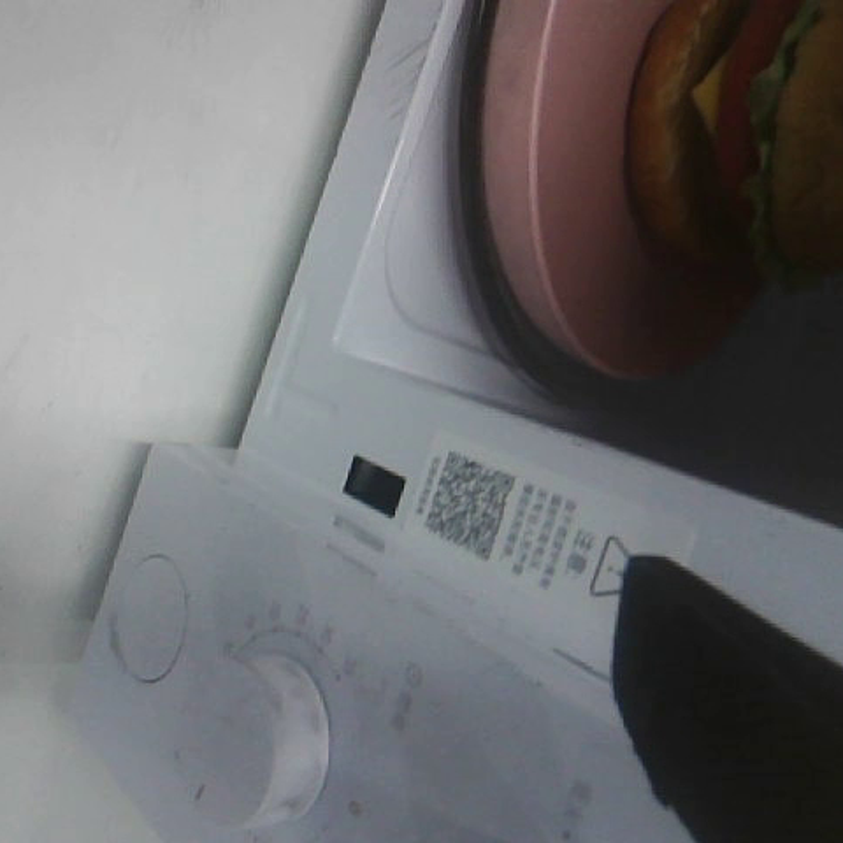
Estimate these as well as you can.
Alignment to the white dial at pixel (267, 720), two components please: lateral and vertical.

Left by 0.2 in, then down by 2.7 in

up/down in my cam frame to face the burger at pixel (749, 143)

Up

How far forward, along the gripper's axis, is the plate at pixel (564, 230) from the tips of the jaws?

8.4 in

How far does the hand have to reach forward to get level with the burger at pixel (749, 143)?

7.6 in

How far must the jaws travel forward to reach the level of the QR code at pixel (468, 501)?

2.8 in

